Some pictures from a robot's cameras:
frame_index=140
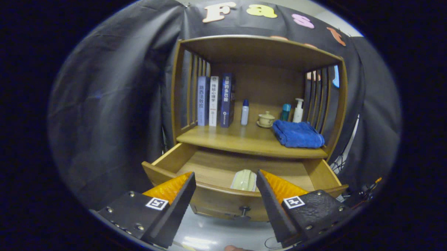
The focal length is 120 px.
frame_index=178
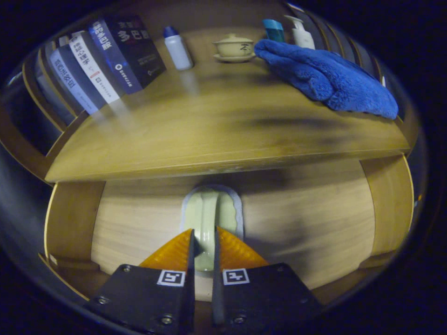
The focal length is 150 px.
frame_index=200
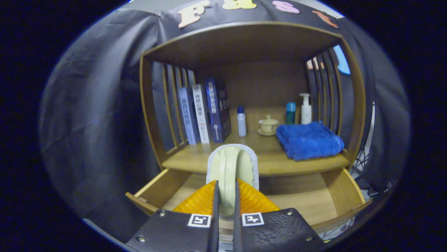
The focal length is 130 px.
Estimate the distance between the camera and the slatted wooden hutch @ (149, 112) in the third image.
Around 12.1 inches.
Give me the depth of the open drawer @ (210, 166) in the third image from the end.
Around 16.3 inches.
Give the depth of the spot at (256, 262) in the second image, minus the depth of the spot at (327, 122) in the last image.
-10.0 inches.
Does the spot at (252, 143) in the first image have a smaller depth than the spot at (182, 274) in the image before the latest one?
No.
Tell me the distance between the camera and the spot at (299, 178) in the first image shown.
Around 13.3 inches.
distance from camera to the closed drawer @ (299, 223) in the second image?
Around 6.8 inches.
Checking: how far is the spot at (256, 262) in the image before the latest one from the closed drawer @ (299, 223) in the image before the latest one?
Around 5.0 inches.
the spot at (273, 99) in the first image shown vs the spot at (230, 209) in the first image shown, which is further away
The spot at (273, 99) in the first image shown.
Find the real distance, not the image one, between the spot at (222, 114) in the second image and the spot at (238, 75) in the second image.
Around 4.6 inches.
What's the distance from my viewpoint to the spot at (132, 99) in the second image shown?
Around 7.6 inches.
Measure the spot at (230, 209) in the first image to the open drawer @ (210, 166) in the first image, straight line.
Around 8.5 inches.
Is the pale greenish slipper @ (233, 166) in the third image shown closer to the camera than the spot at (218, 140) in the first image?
Yes.
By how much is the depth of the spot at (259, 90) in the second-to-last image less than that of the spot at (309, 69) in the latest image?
10.7 inches.
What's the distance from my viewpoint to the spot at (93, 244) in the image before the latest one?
Around 6.5 inches.
